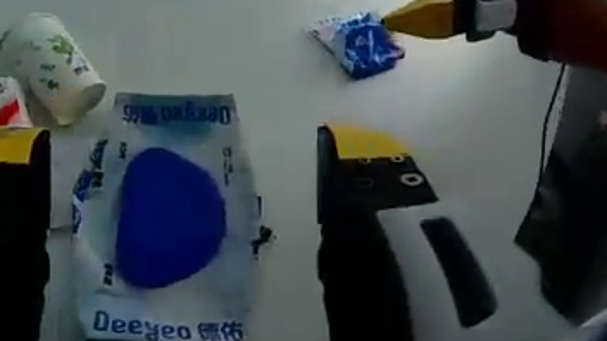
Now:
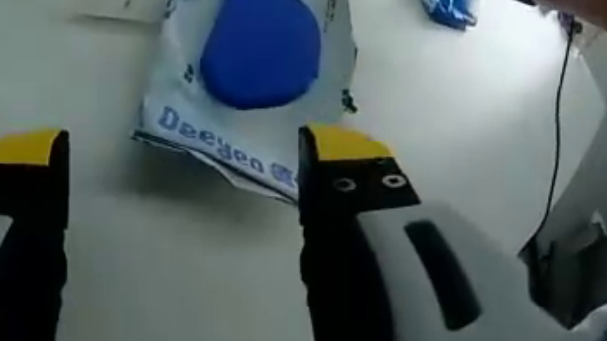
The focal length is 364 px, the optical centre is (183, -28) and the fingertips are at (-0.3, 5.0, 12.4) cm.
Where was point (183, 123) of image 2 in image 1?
[113, 320]
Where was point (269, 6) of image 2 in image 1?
[166, 180]
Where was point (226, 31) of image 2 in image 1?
[132, 223]
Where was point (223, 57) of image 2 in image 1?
[134, 250]
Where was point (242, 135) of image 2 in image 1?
[167, 309]
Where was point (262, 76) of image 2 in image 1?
[174, 253]
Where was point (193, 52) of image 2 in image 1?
[107, 252]
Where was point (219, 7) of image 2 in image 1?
[120, 199]
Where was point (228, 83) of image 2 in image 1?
[144, 272]
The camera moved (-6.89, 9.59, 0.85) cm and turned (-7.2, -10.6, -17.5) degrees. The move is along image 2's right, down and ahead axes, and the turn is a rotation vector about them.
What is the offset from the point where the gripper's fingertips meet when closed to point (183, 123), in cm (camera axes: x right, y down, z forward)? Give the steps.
In image 1: (113, 320)
Lens distortion: too large to triangulate
Estimated depth ≈ 15.8 cm
Right of the camera ≈ 0.0 cm
Down from the camera ≈ 7.0 cm
Offset = (right, down, depth) − fingertips = (0.0, 7.0, 15.8) − (-0.3, 5.0, 12.4) = (0.3, 2.0, 3.4) cm
Between the fingers? no
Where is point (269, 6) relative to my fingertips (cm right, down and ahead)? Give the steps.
In image 1: (166, 180)
Lens distortion: too large to triangulate
Estimated depth ≈ 24.0 cm
Right of the camera = (x − centre x) × depth / focal length = (269 − 183) × 24.0 / 364 = 5.7 cm
Down from the camera = (y − centre y) × depth / focal length = (6 − (-28)) × 24.0 / 364 = 2.2 cm
Offset = (right, down, depth) − fingertips = (5.7, 2.2, 24.0) − (-0.3, 5.0, 12.4) = (6.0, -2.8, 11.6) cm
Between the fingers? no
